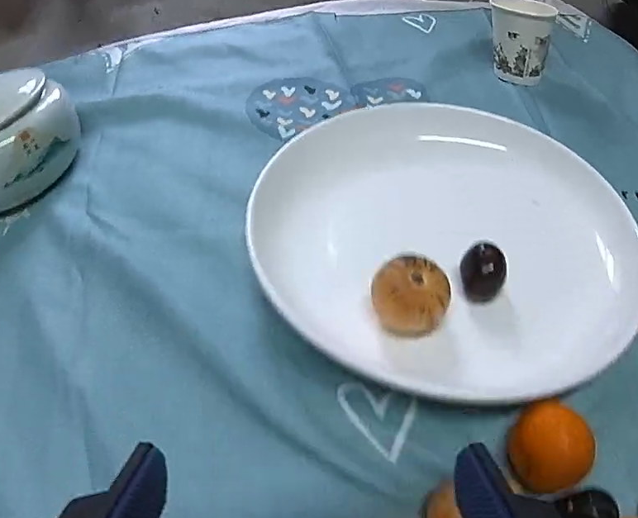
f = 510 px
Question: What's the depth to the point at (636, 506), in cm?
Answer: Depth: 20.4 cm.

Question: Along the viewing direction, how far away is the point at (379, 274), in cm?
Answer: 26.1 cm or so.

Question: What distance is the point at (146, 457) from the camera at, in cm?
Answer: Somewhere near 9.9 cm.

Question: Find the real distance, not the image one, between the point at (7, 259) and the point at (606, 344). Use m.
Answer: Somewhere around 0.402 m.

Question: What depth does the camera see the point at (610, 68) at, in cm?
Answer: Around 50.3 cm.

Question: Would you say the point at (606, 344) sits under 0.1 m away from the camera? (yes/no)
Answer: no

